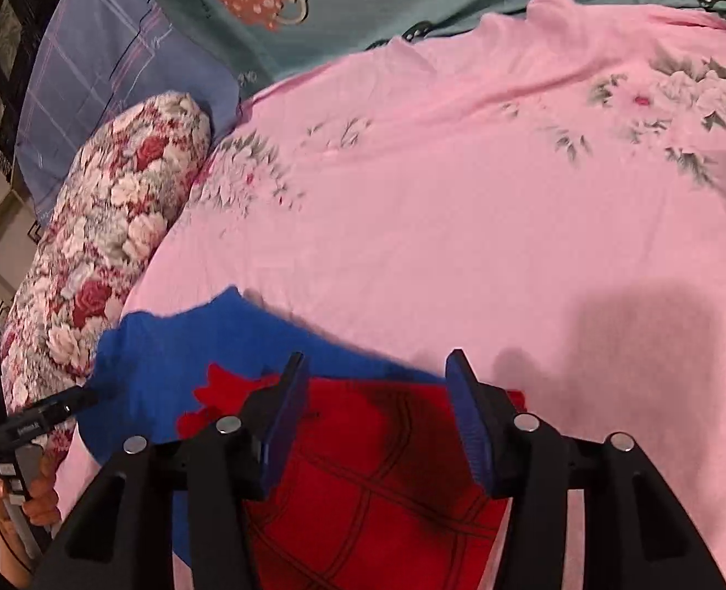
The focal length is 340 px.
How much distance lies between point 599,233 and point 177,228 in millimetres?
547

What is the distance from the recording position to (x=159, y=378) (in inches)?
10.71

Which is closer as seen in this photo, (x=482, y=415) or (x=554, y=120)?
(x=482, y=415)

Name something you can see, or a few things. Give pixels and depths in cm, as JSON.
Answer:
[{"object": "pink bed", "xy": [494, 202], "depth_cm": 22.0}]

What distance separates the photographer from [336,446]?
6.01 inches

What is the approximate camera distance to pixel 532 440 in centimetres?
6.9

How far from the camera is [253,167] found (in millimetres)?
424

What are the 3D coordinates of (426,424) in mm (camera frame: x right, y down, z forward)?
(27, 56, 136)

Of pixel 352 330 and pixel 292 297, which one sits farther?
pixel 292 297

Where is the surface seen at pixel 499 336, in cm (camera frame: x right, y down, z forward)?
(7.4, 2.3, 17.1)

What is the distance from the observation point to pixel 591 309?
151 millimetres

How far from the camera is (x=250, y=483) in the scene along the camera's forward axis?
6.5cm

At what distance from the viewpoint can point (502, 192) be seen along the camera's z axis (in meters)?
0.221

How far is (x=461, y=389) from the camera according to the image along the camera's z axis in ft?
0.326

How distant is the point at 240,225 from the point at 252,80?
43.3cm

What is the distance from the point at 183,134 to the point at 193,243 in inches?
10.08

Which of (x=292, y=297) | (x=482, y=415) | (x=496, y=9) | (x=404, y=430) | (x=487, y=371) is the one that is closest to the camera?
(x=482, y=415)

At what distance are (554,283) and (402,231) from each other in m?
0.119
